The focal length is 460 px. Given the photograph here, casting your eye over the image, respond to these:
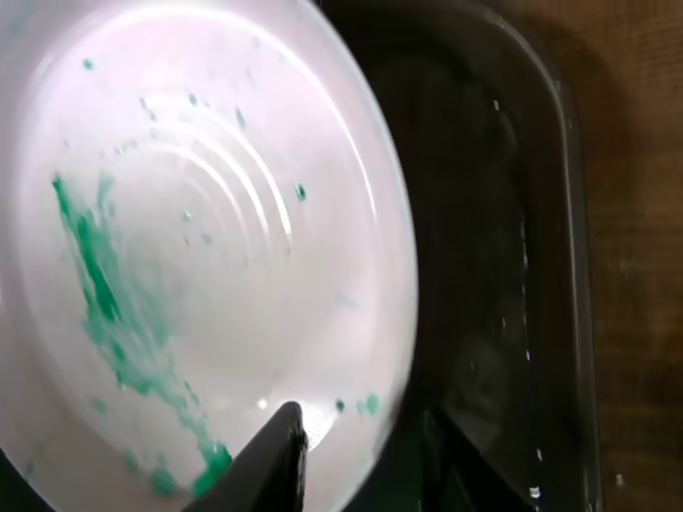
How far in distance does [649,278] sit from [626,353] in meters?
0.019

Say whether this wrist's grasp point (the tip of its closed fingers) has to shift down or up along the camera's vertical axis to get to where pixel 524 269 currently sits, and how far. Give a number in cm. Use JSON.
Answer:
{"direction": "up", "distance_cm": 3.1}

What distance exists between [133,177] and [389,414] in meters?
0.108

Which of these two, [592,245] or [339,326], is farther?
[339,326]

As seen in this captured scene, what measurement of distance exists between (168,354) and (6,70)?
106 mm

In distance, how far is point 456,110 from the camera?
122 mm

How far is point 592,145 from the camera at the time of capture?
0.360 ft

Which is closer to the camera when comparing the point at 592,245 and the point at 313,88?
the point at 592,245

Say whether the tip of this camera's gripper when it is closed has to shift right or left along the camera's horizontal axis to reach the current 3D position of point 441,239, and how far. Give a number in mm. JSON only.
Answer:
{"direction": "right", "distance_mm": 23}

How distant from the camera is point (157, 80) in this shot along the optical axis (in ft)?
0.474

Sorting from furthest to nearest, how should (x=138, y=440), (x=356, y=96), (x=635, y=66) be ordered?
(x=138, y=440), (x=356, y=96), (x=635, y=66)

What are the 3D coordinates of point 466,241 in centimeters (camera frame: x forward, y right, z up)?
(12.1, 3.3, 0.4)

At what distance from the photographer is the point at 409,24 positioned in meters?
0.128

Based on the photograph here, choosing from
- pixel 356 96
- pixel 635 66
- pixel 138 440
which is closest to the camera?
pixel 635 66

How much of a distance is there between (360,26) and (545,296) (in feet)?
0.302

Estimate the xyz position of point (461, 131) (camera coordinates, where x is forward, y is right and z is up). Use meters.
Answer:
(0.122, 0.032, 0.033)

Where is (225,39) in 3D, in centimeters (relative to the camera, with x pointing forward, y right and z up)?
(13.7, -3.4, 6.4)

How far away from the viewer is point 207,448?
0.146 meters

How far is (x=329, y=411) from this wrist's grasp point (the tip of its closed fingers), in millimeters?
39

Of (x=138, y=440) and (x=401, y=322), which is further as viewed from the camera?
(x=138, y=440)

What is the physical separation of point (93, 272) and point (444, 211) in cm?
11.7

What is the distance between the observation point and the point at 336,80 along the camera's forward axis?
12.9 cm

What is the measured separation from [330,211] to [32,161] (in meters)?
0.108

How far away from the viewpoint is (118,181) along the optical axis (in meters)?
0.152

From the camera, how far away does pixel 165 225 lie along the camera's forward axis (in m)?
0.148

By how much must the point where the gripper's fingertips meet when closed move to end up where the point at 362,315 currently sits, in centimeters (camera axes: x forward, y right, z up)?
(3.4, 0.2, 1.8)

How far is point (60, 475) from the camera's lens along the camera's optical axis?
0.157 metres
